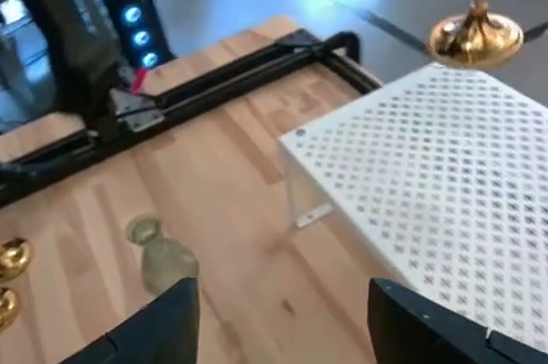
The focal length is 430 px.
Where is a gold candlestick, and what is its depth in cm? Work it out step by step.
Position in the image: (476, 37)
Opposite edges: (456, 16), (496, 66)
Size in pixels = √((496 − 456)² + (66 − 16)²) = 64 px
Actual size ≈ 4.9 cm
Depth = focal length × actual size ÷ size in pixels = 430 × 4.9 ÷ 64 = 32.9 cm
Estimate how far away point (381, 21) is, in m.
2.309
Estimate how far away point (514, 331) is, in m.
0.275
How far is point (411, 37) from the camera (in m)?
2.168
